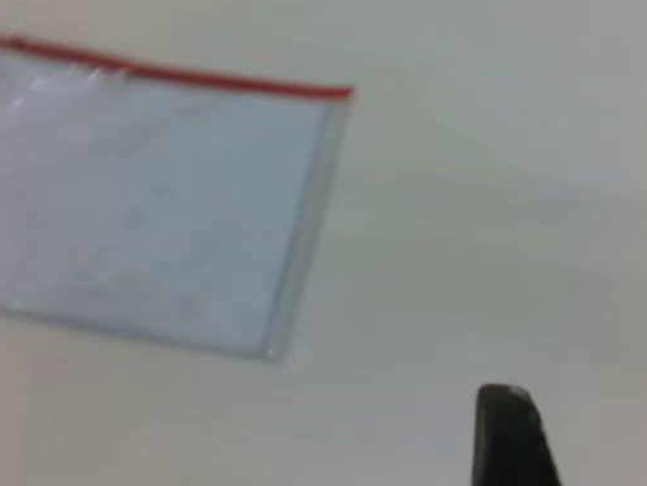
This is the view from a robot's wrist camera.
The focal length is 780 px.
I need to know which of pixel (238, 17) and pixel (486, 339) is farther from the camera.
pixel (238, 17)
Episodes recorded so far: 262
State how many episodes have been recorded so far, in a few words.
262 episodes
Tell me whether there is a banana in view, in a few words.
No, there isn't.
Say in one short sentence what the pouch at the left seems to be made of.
It seems to be made of clear plastic.
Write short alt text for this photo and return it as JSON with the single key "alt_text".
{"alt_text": "Blurry view of a clear pouch with a red top edge on a pale surface, with a dark gripper tip at the lower right."}
